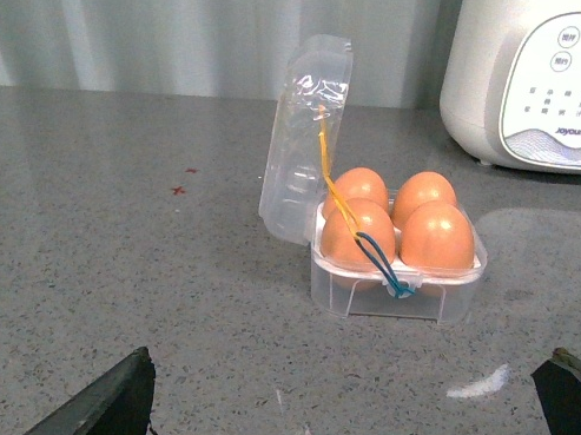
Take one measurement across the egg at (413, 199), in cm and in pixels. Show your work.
Real size ≈ 3.9 cm
Edge pixels: (392, 209), (449, 183)
Size in the image = √((449 − 392)² + (209 − 183)²) = 63 px
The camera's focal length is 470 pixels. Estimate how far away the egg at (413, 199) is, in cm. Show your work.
Distance from the camera = focal length × real size ÷ size in the image = 470 × 3.9 ÷ 63 = 29.1 cm
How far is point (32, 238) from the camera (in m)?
0.330
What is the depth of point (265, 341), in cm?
25.2
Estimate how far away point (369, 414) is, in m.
0.214
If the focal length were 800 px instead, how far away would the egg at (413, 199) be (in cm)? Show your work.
Distance from the camera = focal length × real size ÷ size in the image = 800 × 3.9 ÷ 63 = 49.5 cm
